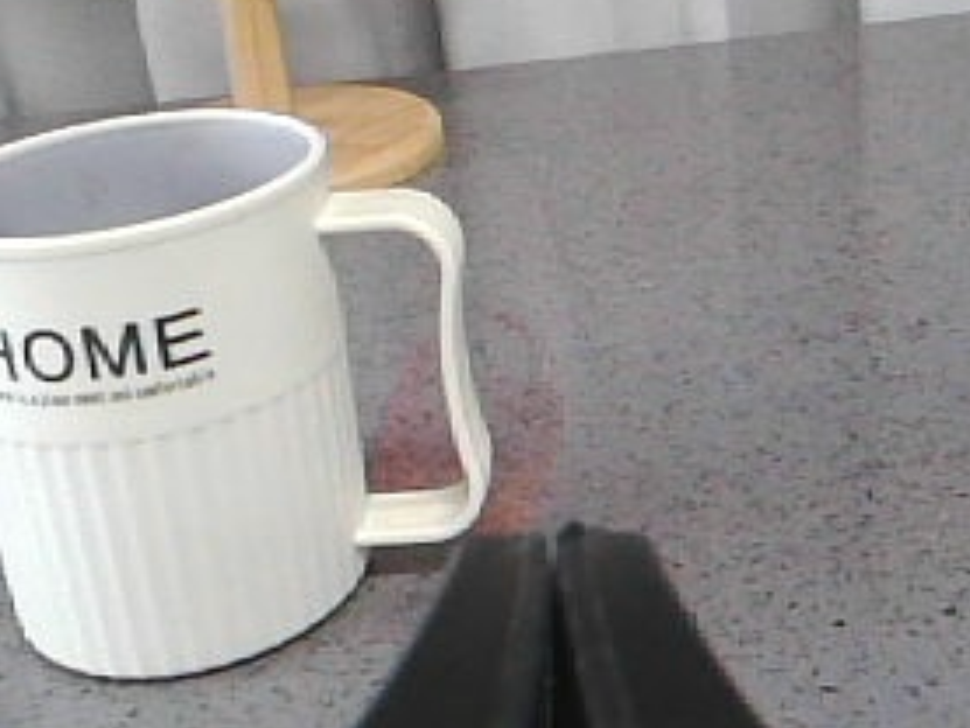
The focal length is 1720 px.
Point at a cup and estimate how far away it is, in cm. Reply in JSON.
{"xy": [131, 292], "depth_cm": 31.2}
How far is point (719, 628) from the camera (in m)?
0.342
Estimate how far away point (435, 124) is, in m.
0.649
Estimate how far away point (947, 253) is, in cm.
50.7
